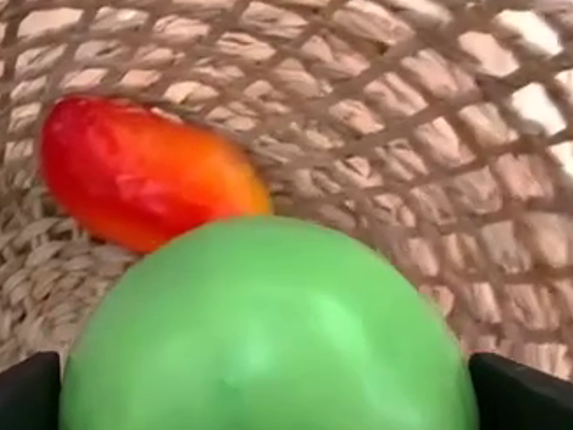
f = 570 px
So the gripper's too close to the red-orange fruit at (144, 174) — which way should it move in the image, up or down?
down

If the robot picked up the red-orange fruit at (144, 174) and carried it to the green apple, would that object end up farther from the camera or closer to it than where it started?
closer

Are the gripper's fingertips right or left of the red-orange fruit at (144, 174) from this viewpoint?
right

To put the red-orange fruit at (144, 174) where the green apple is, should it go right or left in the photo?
right

